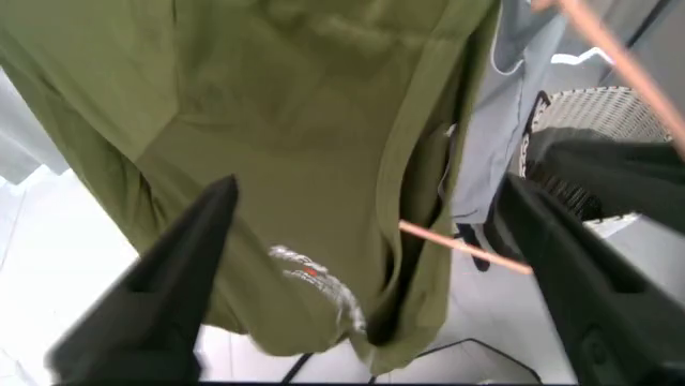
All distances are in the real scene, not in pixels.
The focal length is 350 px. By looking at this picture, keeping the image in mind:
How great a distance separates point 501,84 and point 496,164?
21.9 centimetres

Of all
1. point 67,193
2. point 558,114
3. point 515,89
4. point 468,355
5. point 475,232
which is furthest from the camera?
point 67,193

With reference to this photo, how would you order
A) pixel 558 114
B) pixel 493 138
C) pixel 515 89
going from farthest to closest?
pixel 558 114 > pixel 493 138 > pixel 515 89

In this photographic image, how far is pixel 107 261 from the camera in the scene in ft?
4.09

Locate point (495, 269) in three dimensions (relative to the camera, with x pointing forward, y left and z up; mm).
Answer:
(1164, -514, -249)

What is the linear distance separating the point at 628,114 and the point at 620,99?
0.168 ft

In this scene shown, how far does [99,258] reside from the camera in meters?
1.25

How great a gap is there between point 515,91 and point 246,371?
1017 mm

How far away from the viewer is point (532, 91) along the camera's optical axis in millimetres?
508

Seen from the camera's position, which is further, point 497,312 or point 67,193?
point 67,193

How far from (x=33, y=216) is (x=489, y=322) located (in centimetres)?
173.1

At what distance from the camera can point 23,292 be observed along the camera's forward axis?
1.20 metres

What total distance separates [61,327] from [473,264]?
4.518 feet

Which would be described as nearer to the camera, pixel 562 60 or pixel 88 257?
pixel 88 257

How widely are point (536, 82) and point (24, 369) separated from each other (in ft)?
5.05

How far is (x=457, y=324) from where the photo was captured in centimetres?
109.0

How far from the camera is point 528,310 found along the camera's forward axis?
109.6cm

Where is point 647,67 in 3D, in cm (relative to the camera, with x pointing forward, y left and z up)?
(138.3, -122.2, 51.4)

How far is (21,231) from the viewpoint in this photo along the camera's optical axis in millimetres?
1322

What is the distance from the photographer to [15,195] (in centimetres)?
140.9

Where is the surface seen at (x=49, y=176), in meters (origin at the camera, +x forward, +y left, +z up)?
(1.456, 1.236, 0.081)

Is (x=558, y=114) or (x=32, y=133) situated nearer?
(x=558, y=114)

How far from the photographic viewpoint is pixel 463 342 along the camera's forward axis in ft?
2.70
